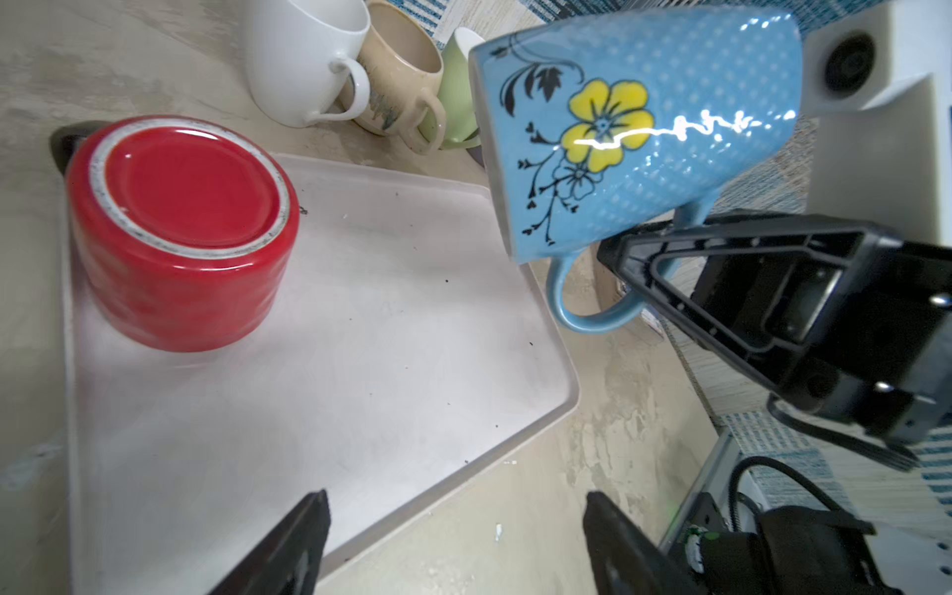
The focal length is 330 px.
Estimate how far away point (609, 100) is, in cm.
10.7
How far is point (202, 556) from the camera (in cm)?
15.5
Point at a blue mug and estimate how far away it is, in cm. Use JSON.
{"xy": [629, 108], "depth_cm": 10.8}
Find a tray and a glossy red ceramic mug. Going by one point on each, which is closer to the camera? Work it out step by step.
Tray: at (401, 370), depth ≈ 24.6 cm
Glossy red ceramic mug: at (183, 201), depth ≈ 12.9 cm
Depths: 12.9 < 24.6
Answer: glossy red ceramic mug
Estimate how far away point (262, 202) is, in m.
0.147
